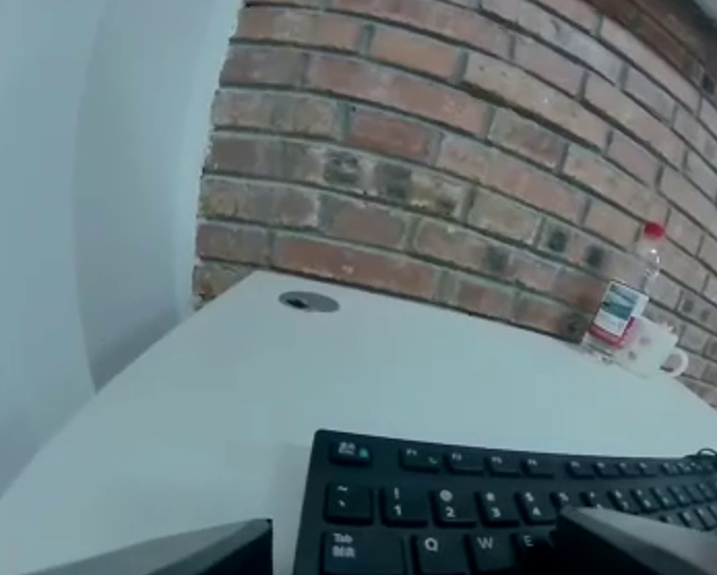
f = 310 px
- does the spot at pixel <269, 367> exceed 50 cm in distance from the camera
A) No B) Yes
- A) No
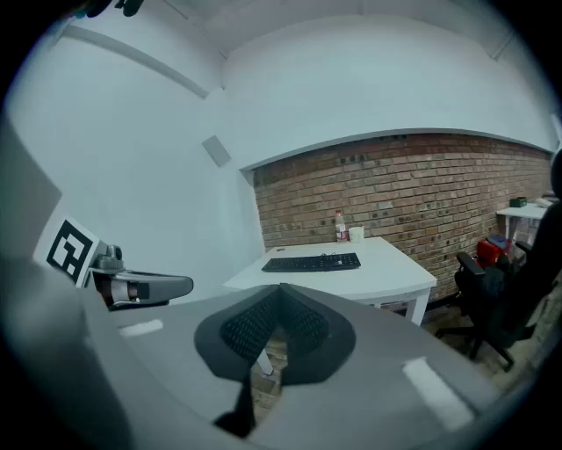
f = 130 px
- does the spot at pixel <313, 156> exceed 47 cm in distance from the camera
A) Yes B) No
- A) Yes
